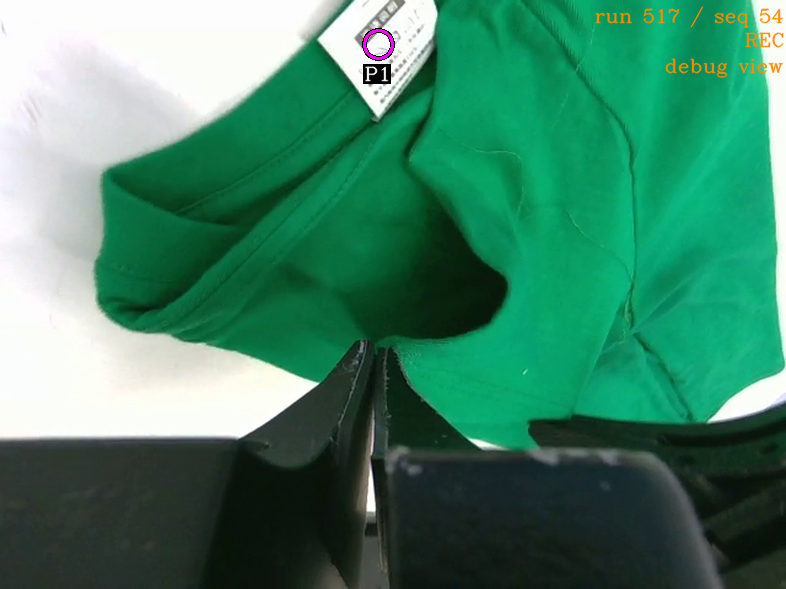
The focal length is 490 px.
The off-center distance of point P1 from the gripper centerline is 0.1 cm right.
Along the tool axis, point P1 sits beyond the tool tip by 5.8 cm.
